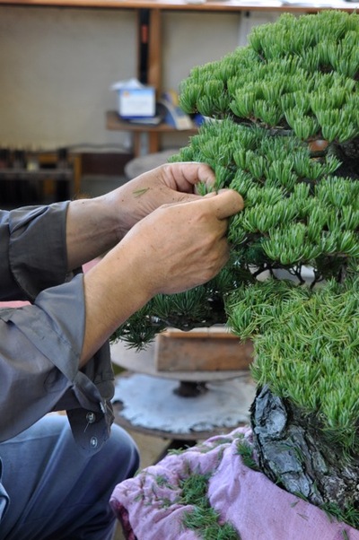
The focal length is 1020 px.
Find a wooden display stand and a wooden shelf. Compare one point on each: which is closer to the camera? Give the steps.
Wooden display stand: pixel (201, 351), depth ≈ 227.7 cm
Wooden shelf: pixel (140, 127), depth ≈ 395.3 cm
Depths: 227.7 < 395.3
Closer to the camera: wooden display stand
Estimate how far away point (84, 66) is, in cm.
417.2
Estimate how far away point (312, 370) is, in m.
1.149
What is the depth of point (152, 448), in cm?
258.0
